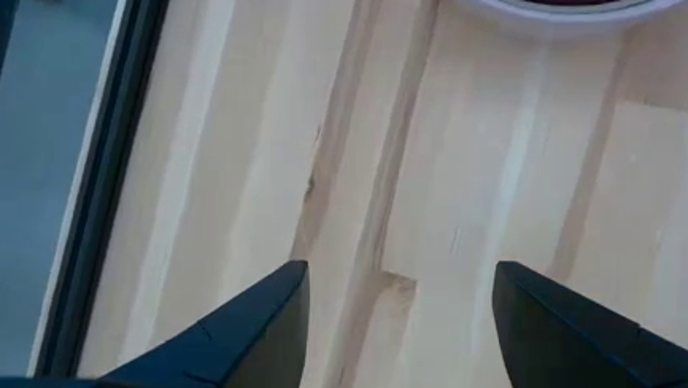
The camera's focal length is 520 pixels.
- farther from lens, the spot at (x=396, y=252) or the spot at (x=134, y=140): the spot at (x=134, y=140)
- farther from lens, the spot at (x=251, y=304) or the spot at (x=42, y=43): the spot at (x=42, y=43)
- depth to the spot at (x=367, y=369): 33.3 cm
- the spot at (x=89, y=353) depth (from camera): 38.3 cm
